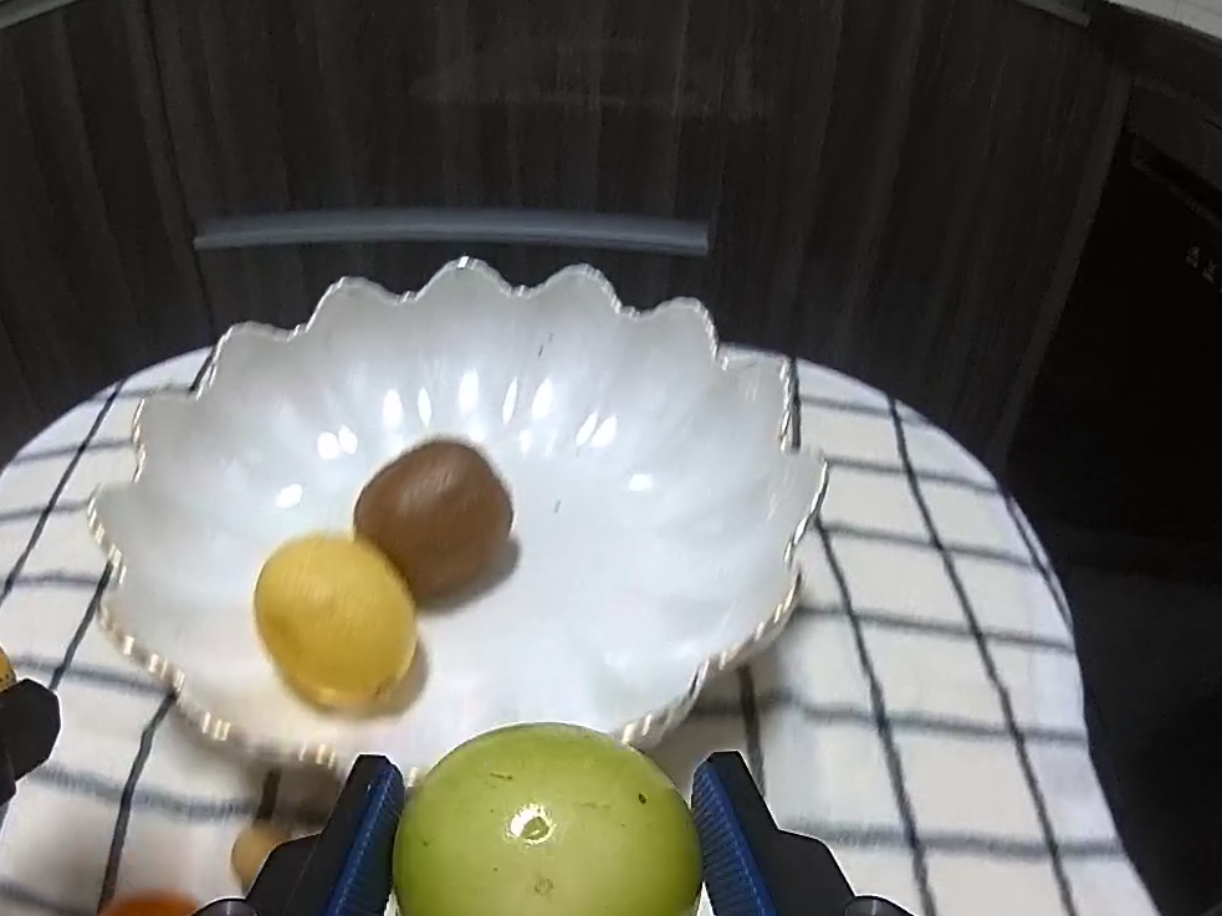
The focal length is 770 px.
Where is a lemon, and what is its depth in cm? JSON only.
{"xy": [331, 604], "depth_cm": 24.5}
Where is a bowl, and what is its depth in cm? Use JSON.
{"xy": [648, 464], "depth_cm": 35.6}
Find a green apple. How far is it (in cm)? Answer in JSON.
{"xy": [545, 863], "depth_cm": 9.3}
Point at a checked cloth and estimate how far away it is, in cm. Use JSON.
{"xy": [910, 722], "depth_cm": 27.6}
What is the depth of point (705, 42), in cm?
57.6
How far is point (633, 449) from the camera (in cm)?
36.3
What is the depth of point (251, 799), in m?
0.256
